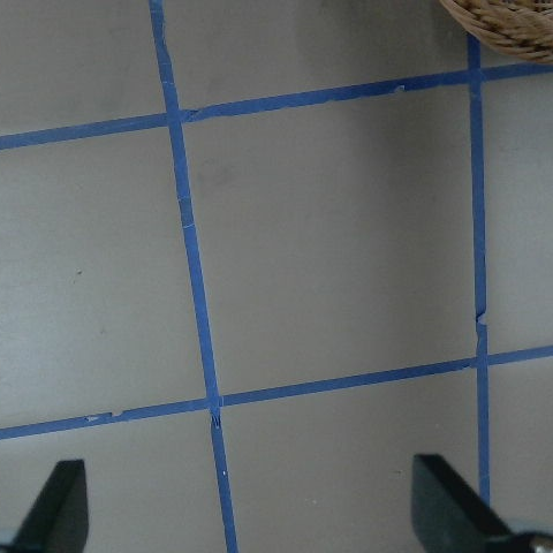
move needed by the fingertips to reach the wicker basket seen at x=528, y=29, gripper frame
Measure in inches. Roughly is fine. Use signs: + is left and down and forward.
(-8, -8, 9)

